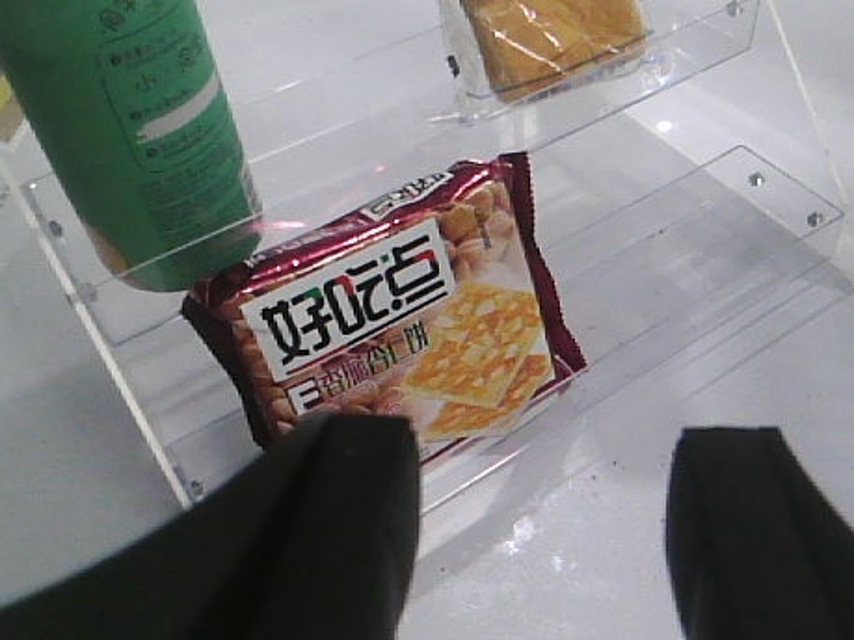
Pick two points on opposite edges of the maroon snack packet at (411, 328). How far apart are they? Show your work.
Actual size ≈ 13.6 cm
Edge pixels: (244, 406), (545, 267)
Size in the image = √((545 - 244)² + (406 - 267)²) = 332 px
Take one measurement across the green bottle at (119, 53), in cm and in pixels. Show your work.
Actual size ≈ 6.4 cm
Edge pixels: (20, 104), (198, 14)
Size in the image = √((198 - 20)² + (104 - 14)²) = 199 px
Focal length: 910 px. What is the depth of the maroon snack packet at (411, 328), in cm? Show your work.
Distance from the camera = focal length · actual size / size in the image = 910 · 13.6 / 332 = 37.3 cm
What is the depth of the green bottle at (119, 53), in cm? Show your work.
Distance from the camera = focal length · actual size / size in the image = 910 · 6.4 / 199 = 29.3 cm
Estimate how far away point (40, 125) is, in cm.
31.0
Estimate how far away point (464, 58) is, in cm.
41.4
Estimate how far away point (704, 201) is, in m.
0.547
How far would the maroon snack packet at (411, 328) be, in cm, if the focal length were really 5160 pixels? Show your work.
Distance from the camera = focal length · actual size / size in the image = 5160 · 13.6 / 332 = 211.4 cm
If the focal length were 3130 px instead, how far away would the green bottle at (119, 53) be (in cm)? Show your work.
Distance from the camera = focal length · actual size / size in the image = 3130 · 6.4 / 199 = 100.7 cm
